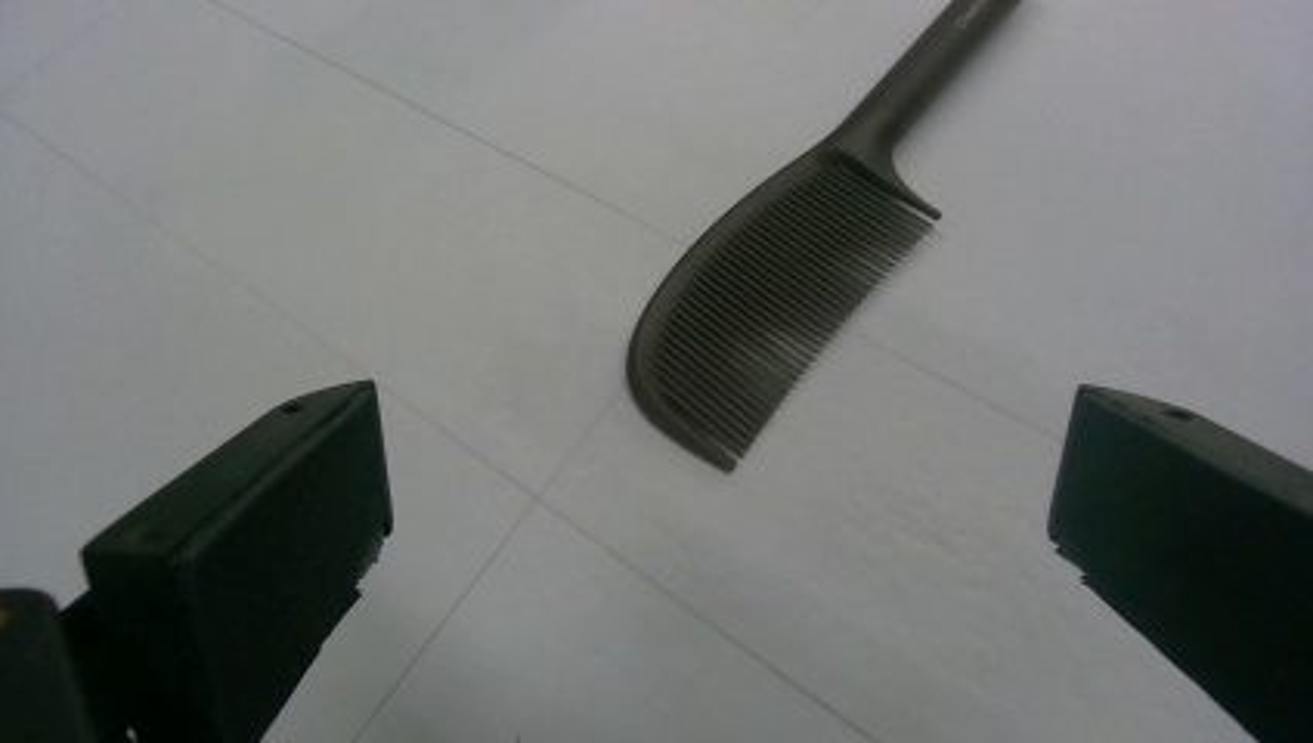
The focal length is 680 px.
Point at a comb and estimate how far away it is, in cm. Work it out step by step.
Pixel: (785, 292)
Opposite edges: (781, 170), (896, 264)
Size in pixels = √((896 - 781)² + (264 - 170)²) = 149 px
Real size ≈ 4.8 cm
Distance from the camera = focal length × real size / size in pixels = 680 × 4.8 / 149 = 21.9 cm
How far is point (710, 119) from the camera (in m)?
0.241
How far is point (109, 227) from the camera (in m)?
0.247
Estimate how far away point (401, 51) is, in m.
0.272
